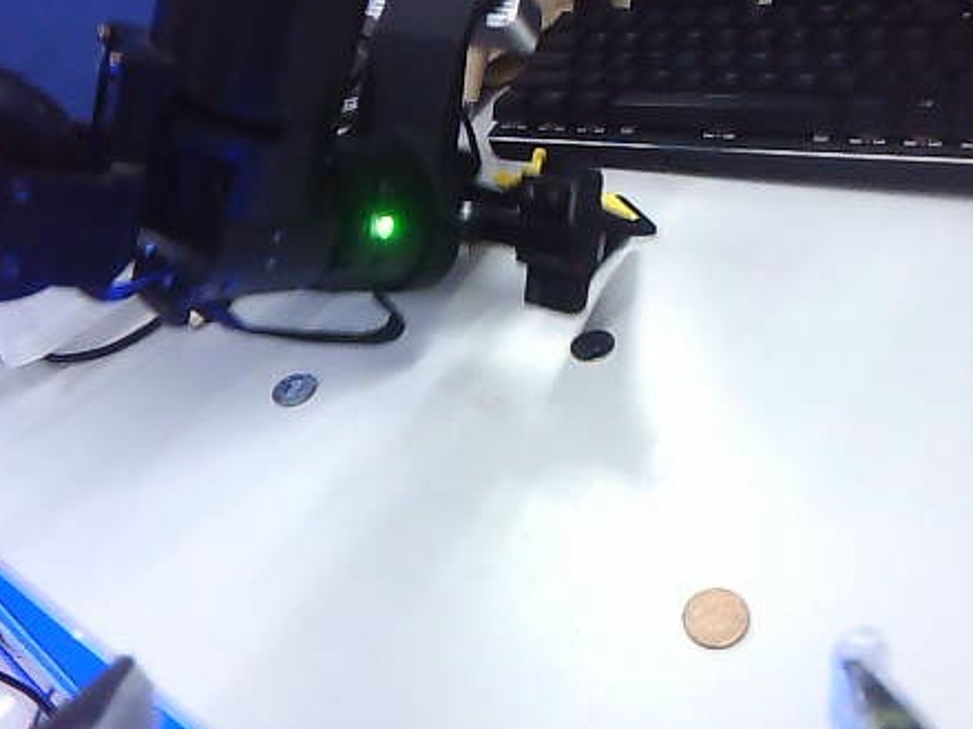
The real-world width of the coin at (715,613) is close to 1.9 cm.
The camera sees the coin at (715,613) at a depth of 31.0 cm.
